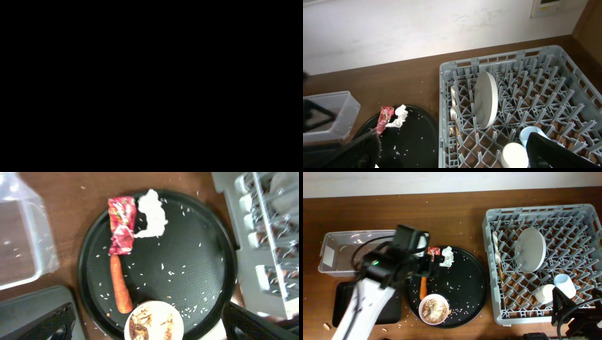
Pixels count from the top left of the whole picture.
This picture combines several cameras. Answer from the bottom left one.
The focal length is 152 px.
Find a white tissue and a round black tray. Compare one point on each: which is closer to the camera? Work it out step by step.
White tissue: pixel (152, 214), depth ≈ 32.7 cm
Round black tray: pixel (201, 265), depth ≈ 36.9 cm
Depths: 32.7 < 36.9
Answer: white tissue
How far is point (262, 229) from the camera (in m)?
0.296
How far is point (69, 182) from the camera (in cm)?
33.2
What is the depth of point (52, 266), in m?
0.275
